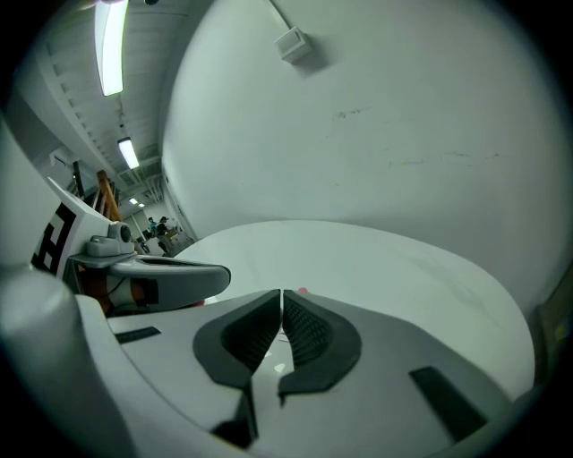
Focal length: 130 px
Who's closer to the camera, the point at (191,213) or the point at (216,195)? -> The point at (216,195)
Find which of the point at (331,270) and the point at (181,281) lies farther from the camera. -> The point at (331,270)
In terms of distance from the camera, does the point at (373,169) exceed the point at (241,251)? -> No
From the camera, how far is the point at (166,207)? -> Around 3.661m
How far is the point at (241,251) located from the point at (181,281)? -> Around 0.399m
